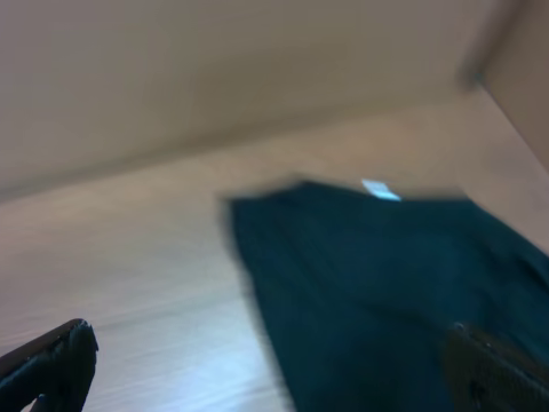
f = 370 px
* **distance from camera to the spot at [333, 340]:** 332 mm
* **the spot at [458, 18] or the spot at [411, 393] farther away:** the spot at [458, 18]
* **shallower of the spot at [374, 156] and the spot at [253, 335]:** the spot at [253, 335]
* **the spot at [479, 276] depth value:** 359 mm
* **estimated depth of the spot at [236, 169]:** 416 mm
* **real distance the spot at [253, 335] to the spot at [458, 18]:** 365 mm
* **Euclidean the spot at [374, 156]–the spot at [333, 340]:** 208 mm
